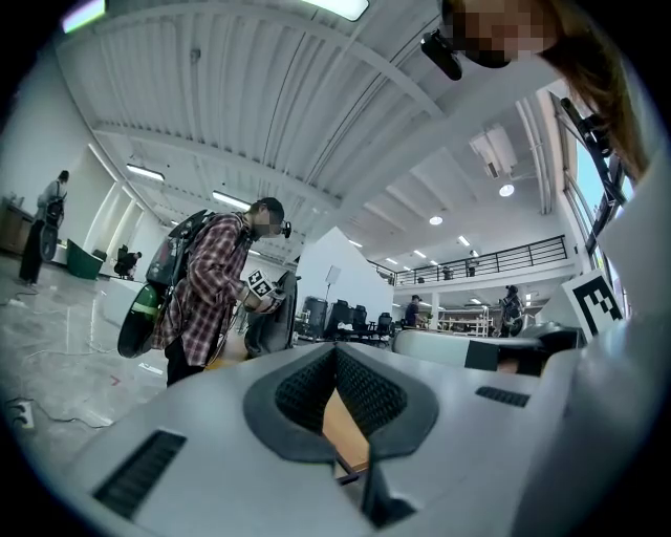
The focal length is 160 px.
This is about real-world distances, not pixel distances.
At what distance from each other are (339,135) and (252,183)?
1865 millimetres

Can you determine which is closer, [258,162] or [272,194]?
[258,162]

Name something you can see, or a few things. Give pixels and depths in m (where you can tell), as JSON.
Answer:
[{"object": "dark bag", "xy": [275, 328], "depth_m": 0.672}, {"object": "plaid shirt", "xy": [204, 299]}]

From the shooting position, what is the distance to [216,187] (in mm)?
2701

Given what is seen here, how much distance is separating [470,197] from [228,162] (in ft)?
14.584

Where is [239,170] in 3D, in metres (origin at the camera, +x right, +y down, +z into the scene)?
(-1.494, -1.518, 2.012)

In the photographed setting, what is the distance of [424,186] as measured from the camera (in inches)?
103.80

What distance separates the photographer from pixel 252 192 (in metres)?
2.832

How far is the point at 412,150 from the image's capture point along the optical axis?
57.68 inches

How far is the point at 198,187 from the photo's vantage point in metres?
2.686

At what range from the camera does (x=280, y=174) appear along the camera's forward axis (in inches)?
87.02

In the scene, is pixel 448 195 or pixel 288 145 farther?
pixel 448 195

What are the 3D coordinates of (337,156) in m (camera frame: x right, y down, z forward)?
(0.020, -1.546, 1.936)

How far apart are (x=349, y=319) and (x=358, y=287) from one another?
3.164ft

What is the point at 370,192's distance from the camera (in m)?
2.142

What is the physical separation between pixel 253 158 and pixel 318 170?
3.467 ft

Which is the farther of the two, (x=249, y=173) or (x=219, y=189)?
(x=219, y=189)

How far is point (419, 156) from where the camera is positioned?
1.445m
